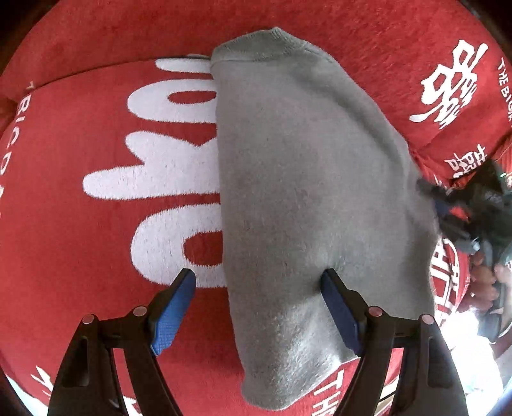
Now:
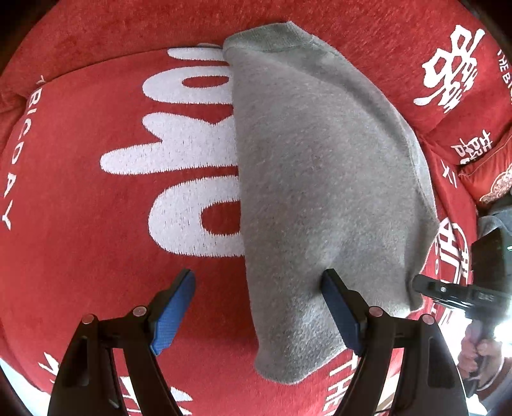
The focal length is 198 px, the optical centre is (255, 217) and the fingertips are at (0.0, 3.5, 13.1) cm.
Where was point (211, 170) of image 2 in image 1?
[194, 198]
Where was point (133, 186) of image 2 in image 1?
[115, 212]
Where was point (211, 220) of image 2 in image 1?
[193, 250]
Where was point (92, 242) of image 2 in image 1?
[77, 268]
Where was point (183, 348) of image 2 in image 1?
[169, 371]
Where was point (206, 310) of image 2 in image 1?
[191, 336]
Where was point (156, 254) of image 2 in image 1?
[139, 284]
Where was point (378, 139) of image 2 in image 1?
[370, 153]
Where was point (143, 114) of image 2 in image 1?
[126, 132]
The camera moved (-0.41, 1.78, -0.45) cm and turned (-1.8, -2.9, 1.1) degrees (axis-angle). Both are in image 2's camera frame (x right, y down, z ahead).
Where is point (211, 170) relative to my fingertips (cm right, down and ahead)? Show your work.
Match in image 1: (194, 198)
Lens distortion: small
Without the rotation = (194, 198) rotated by (1.8, 2.9, -1.1) degrees = (204, 193)
Disparity in y = 193 - 170 = 23 px
Pixels from centre = 193 - 217 = -24 px
Depth = (focal length * move down - pixels from centre * move ahead) / disparity = (198 * 1.78 - (-24) * (-0.45)) / 23 = (352.44 - 10.8) / 23 = 341.64 / 23 = 14.9 cm
Right of the camera = (x - centre x) * depth / focal length = (211 - 255) * 14.9 / 198 = -3.3 cm
Down from the camera = (y - centre y) * depth / focal length = (170 - 217) * 14.9 / 198 = -3.5 cm
Offset = (right, down, depth) - fingertips = (-3.3, -3.5, 14.9) - (0.0, 3.5, 13.1) = (-3.3, -7.0, 1.8) cm
Between the fingers? no
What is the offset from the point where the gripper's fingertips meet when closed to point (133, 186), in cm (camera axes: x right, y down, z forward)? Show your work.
Match in image 1: (115, 212)
Lens distortion: too large to triangulate
Estimated depth ~ 12.9 cm
Right of the camera ~ -9.3 cm
Down from the camera ~ -2.3 cm
Offset = (right, down, depth) - fingertips = (-9.3, -2.3, 12.9) - (0.0, 3.5, 13.1) = (-9.3, -5.8, -0.2) cm
Between the fingers? no
